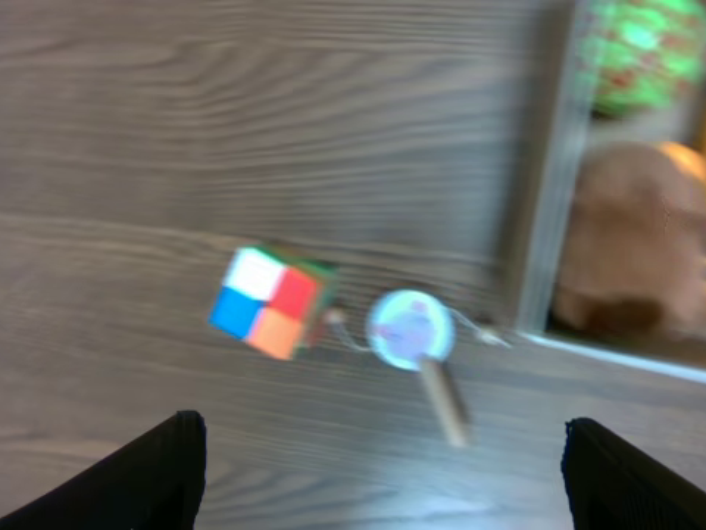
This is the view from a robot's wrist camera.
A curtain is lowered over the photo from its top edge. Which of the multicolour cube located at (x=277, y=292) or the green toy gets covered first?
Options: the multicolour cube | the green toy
the green toy
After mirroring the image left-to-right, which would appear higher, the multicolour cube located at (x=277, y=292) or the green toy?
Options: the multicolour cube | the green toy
the green toy
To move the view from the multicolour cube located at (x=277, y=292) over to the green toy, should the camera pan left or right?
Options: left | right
right
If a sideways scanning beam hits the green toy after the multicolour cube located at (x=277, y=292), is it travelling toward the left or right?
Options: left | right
right
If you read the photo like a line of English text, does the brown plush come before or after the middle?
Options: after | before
after
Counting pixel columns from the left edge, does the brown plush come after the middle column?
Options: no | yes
yes
